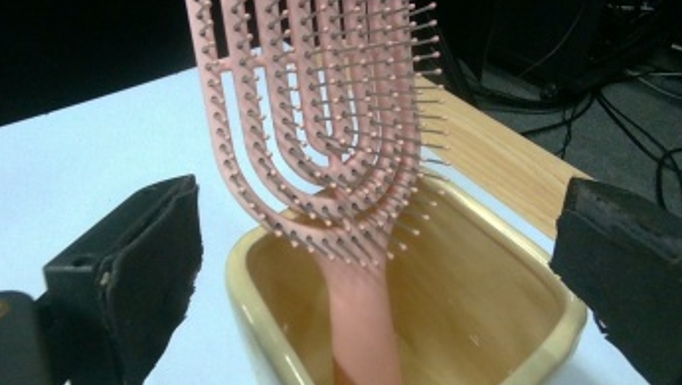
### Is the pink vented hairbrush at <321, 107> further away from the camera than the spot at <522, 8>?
no

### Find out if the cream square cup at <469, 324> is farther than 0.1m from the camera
yes

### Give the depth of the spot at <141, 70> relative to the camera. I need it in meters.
0.533m

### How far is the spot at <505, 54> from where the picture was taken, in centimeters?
147.3cm

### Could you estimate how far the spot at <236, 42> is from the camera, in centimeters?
12.2cm

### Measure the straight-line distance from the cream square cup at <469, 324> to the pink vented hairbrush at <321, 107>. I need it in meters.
0.108m

